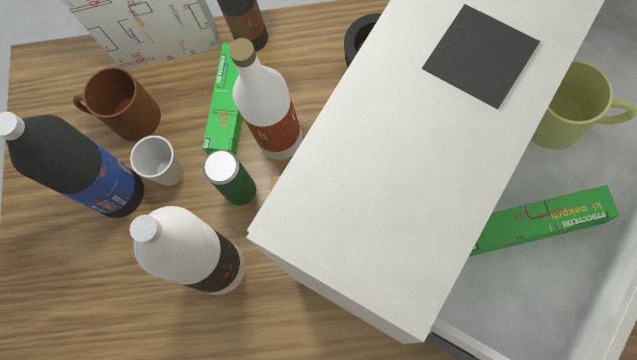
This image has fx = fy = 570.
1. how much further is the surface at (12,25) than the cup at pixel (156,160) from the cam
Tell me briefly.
87.6 cm behind.
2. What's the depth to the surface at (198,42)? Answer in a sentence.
I'd say 99.1 cm.
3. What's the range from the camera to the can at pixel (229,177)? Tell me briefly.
80.7 cm, roughly.
